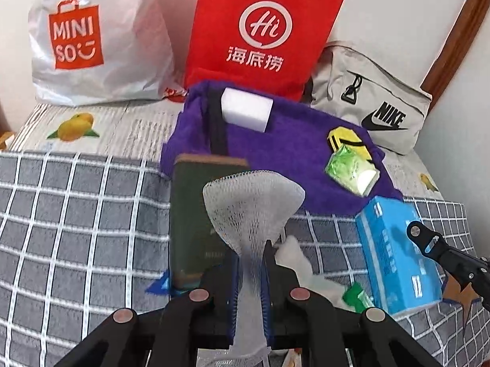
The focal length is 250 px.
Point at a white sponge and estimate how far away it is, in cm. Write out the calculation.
Pixel: (247, 110)
Opposite edges: (221, 103), (269, 116)
Size in the image = sqrt((269 - 221)**2 + (116 - 103)**2) = 50 px
Physical size ~ 7.6 cm
Depth = focal length * physical size / size in the image = 250 * 7.6 / 50 = 38.0 cm
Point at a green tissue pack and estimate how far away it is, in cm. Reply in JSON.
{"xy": [351, 173], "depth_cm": 34.2}
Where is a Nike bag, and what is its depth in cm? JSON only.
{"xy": [371, 108], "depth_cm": 43.6}
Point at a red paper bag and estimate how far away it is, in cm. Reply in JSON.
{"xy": [263, 24], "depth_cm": 32.7}
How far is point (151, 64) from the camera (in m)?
0.314
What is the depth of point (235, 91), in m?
0.369
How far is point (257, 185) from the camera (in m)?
0.140
